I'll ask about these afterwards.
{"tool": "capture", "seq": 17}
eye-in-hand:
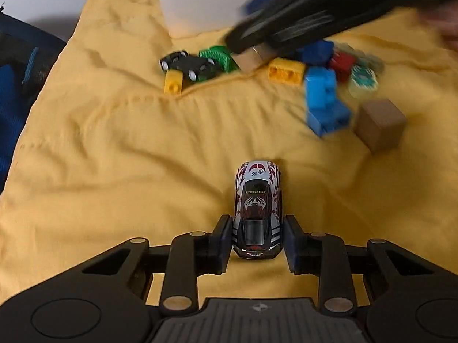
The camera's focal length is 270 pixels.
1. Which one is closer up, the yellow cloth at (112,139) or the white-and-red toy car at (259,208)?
white-and-red toy car
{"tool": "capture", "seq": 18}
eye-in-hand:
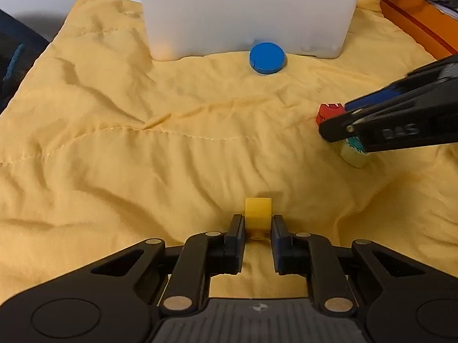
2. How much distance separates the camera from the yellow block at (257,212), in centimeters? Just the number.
14.6
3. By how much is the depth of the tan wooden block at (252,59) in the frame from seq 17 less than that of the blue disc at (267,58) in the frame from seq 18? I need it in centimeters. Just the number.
3.9
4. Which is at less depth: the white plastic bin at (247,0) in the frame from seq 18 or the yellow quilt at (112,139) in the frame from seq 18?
yellow quilt
